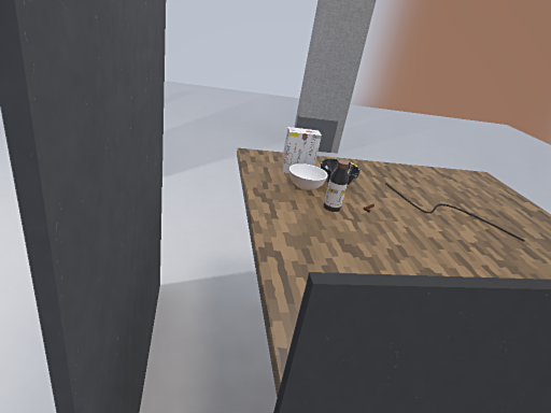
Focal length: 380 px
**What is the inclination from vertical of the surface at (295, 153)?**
about 0 deg

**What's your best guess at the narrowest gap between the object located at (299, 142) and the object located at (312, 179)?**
about 29 millimeters

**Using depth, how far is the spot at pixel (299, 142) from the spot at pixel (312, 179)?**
about 124 millimeters

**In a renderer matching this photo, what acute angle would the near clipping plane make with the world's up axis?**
about 28 deg

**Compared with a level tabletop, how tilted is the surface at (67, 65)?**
about 90 deg

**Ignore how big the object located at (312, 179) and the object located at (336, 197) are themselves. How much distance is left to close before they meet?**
about 53 millimeters

